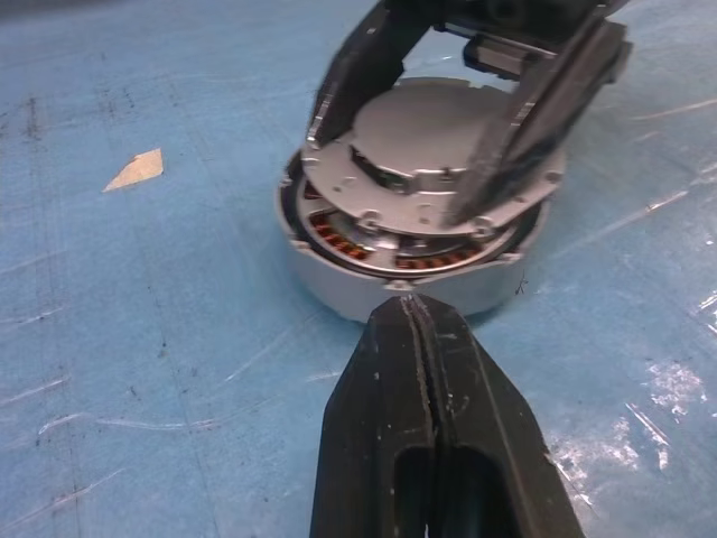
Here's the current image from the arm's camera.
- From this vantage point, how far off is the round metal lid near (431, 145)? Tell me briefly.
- The estimated depth of the round metal lid near (431, 145) from the camera is 144 millimetres.
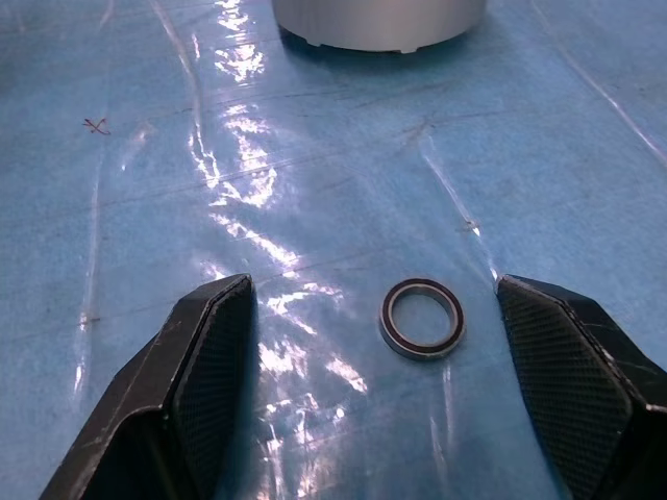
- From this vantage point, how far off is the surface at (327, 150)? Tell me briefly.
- The estimated depth of the surface at (327, 150) from the camera is 138 millimetres.
